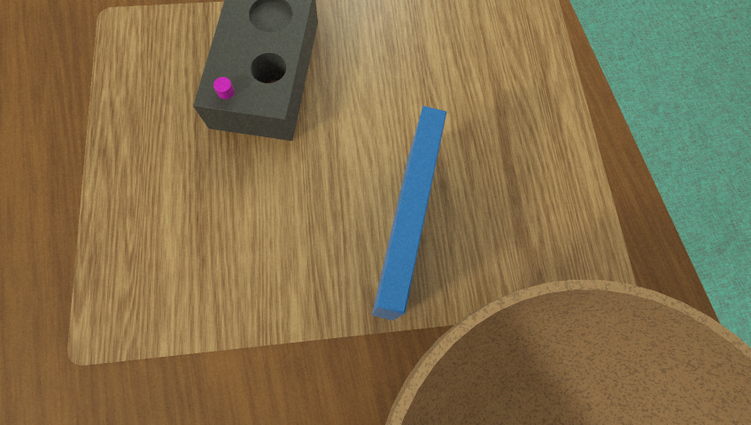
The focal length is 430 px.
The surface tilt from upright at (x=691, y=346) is 9°.
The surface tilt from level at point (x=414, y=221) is 0°.
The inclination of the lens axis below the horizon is 73°.
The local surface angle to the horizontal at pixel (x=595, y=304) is 78°.
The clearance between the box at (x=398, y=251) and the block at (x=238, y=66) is 85 mm.
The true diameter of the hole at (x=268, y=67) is 24 mm.
